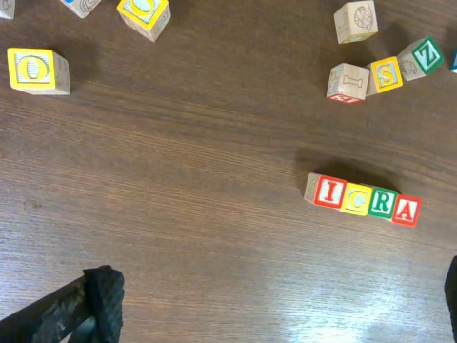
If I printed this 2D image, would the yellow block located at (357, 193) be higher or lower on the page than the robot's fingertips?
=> Higher.
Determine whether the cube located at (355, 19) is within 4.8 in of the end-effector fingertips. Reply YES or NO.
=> NO.
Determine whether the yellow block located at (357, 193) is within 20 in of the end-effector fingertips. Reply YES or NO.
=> YES.
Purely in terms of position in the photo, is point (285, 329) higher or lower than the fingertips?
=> Lower.
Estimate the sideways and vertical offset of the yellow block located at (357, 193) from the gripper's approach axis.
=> Right: 3.3 in, down: 3.4 in.
